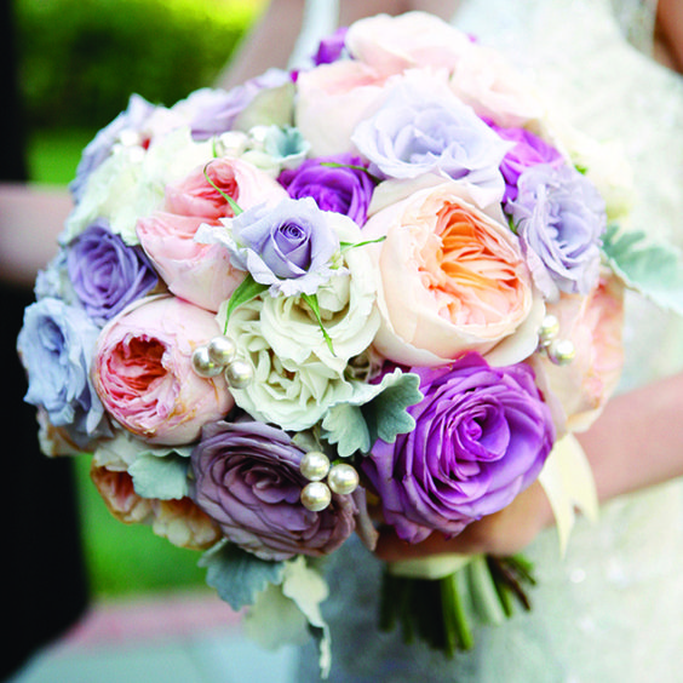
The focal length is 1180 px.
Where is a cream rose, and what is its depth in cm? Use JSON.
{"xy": [590, 354], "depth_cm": 52.3}
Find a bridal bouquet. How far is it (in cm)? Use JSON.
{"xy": [338, 314], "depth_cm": 48.4}
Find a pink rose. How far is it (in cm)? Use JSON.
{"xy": [448, 279], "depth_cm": 48.4}
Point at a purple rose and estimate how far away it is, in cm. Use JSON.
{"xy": [463, 448], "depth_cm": 48.2}
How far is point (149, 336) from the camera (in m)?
0.478
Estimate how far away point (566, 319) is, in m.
0.515
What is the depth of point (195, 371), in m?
0.474
